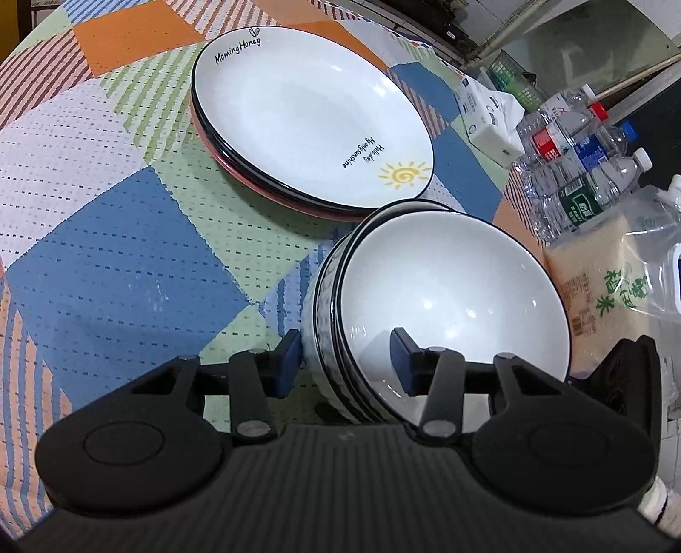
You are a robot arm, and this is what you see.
[request] The patchwork-clothed counter at (127,264) vs the tissue pack at (489,119): is the first one nearer the camera? Format: JSON
[reply] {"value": true}
[request] The surface at (318,412) vs the surface at (346,530): is the first one nearer the camera? Format: JSON
[reply] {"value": false}
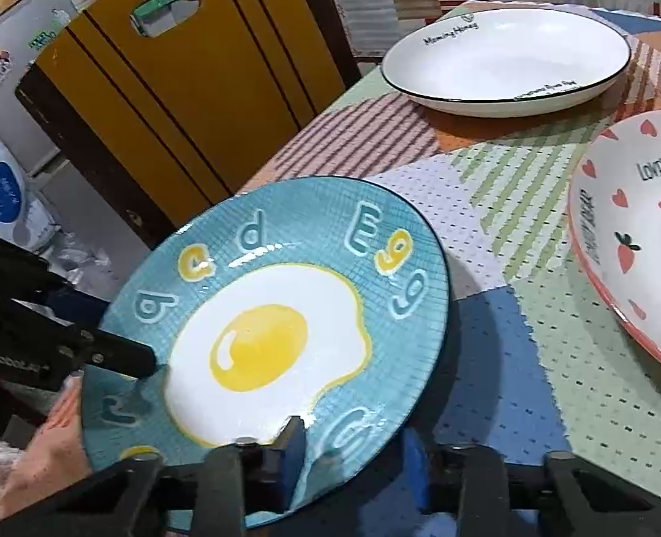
[request] The surface at (100,483) vs the desk at (539,377): is the first one nearer the camera? Format: JSON
[reply] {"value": true}
[request] The surface at (21,198) vs the surface at (489,34): is the first one nearer the camera? Format: JSON
[reply] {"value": false}
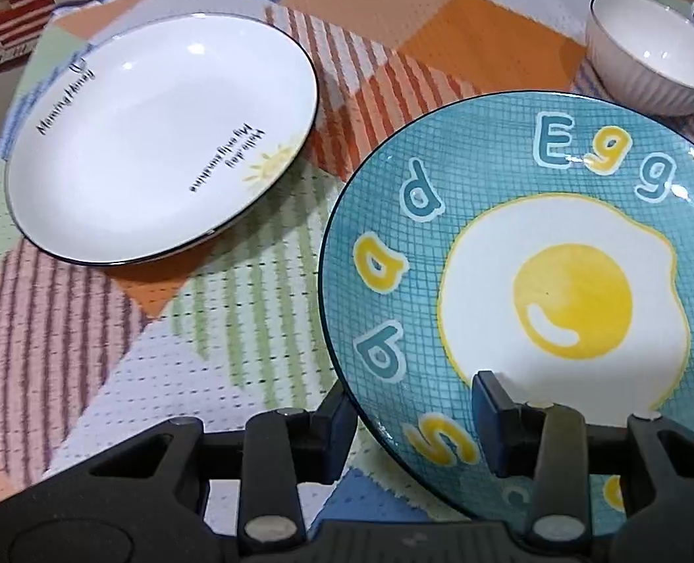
[request] The blue egg plate at (564,300) vs the surface at (118,58): is the first one nearer the camera? Format: JSON
[reply] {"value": true}
[request] The patchwork tablecloth at (439,18) vs the white plate at (156,136): is the first one nearer the camera? Format: JSON
[reply] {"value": false}
